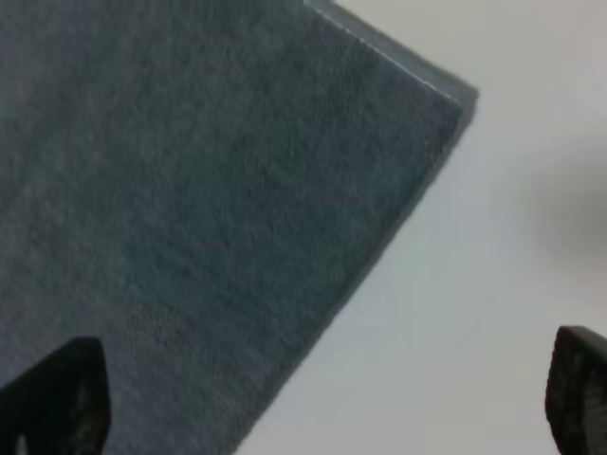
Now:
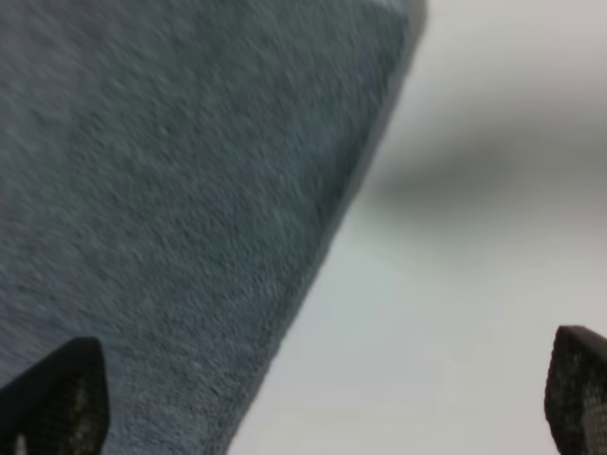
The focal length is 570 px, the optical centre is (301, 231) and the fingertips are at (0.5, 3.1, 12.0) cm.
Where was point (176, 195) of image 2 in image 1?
[289, 198]
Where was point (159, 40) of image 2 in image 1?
[305, 96]
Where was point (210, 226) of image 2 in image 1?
[306, 223]
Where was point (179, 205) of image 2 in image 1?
[290, 204]
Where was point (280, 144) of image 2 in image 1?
[365, 176]
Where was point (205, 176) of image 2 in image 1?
[311, 188]
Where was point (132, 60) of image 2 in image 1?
[284, 106]
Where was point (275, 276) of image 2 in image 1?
[342, 265]
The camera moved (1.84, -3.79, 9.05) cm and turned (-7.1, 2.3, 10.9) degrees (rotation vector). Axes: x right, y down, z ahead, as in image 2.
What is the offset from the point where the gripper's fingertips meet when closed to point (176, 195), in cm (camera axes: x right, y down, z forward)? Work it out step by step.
In image 1: (289, 198)
Lens distortion: small
Without the rotation = (289, 198) rotated by (7.1, -2.3, -10.9) degrees = (253, 132)
Shift in x = 253 - 176 = 77 px
Pixels from centre = 253 - 301 = -48 px
Depth = (focal length * move right - pixels from centre * move ahead) / shift = (570 * 1.84 - (-48) * 9.05) / 77 = (1048.8 - (-434.4)) / 77 = 1483.2 / 77 = 19.3 cm
Right of the camera = (x - centre x) * depth / focal length = (176 - 301) * 19.3 / 570 = -4.2 cm
Down from the camera = (y - centre y) * depth / focal length = (195 - 231) * 19.3 / 570 = -1.2 cm
From the fingertips = (right, down, depth) - fingertips = (-4.2, -1.2, 19.3) - (0.5, 3.1, 12.0) = (-4.7, -4.3, 7.3) cm
Between the fingers? no
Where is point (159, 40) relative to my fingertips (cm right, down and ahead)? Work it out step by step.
In image 1: (305, 96)
Lens distortion: small
Without the rotation = (305, 96) rotated by (7.1, -2.3, -10.9) degrees = (248, 23)
Shift in x = 248 - 159 = 89 px
Pixels from centre = 248 - 301 = -53 px
Depth = (focal length * move right - pixels from centre * move ahead) / shift = (570 * 1.84 - (-53) * 9.05) / 89 = (1048.8 - (-479.65)) / 89 = 1528.45 / 89 = 17.2 cm
Right of the camera = (x - centre x) * depth / focal length = (159 - 301) * 17.2 / 570 = -4.3 cm
Down from the camera = (y - centre y) * depth / focal length = (40 - 231) * 17.2 / 570 = -5.8 cm
From the fingertips = (right, down, depth) - fingertips = (-4.3, -5.8, 17.2) - (0.5, 3.1, 12.0) = (-4.8, -8.9, 5.2) cm
Between the fingers? no
